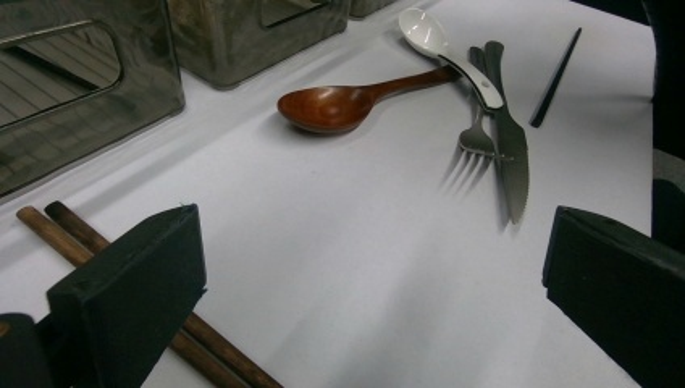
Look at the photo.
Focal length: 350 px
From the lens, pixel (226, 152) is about 8in away.
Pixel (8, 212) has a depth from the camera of 6in.
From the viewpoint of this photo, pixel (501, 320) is 6in away.
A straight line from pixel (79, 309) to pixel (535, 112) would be 12in long.
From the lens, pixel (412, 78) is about 10in away.
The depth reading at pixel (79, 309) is 2in.
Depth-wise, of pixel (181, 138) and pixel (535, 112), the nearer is pixel (181, 138).
